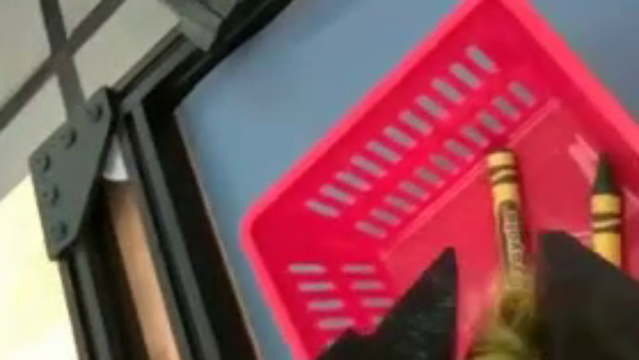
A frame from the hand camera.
Tell me the distance from the camera to the spot at x=278, y=118. Give it in cm.

Roughly 32.2 centimetres.

So how far away from us is the spot at x=340, y=72 in this picture in cm?

I'd estimate 30.6 centimetres.

Between the gold-brown crayon at pixel x=502, y=216 and the red tray at pixel x=424, y=216, what's the distance in cm?

Around 3.2 centimetres.

Let me know the depth of the gold-brown crayon at pixel x=502, y=216. Give it in cm.

I'd estimate 24.0 centimetres.

